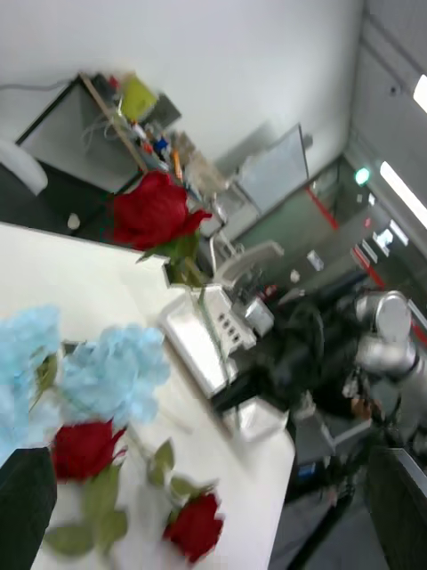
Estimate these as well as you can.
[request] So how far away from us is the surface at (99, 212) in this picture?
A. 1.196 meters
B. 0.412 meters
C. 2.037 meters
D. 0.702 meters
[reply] C
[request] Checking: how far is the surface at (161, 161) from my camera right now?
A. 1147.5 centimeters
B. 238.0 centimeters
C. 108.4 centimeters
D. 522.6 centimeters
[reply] B
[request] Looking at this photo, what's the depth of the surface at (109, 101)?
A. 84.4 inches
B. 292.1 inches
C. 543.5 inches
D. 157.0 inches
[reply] A
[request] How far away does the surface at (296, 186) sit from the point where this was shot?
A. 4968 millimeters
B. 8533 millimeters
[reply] A
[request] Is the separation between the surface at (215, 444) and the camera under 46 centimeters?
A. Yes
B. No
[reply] B
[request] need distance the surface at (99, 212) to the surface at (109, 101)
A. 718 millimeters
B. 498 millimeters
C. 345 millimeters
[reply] A
